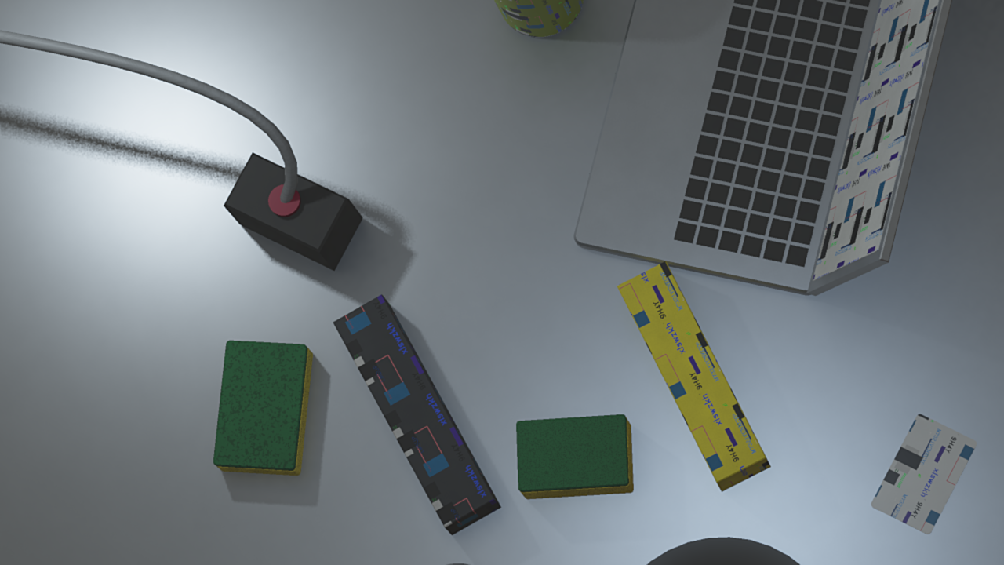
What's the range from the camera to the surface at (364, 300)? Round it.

About 337 cm from the camera.

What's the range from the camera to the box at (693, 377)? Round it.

About 327 cm from the camera.

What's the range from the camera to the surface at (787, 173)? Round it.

About 333 cm from the camera.

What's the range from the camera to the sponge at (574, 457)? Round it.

About 327 cm from the camera.

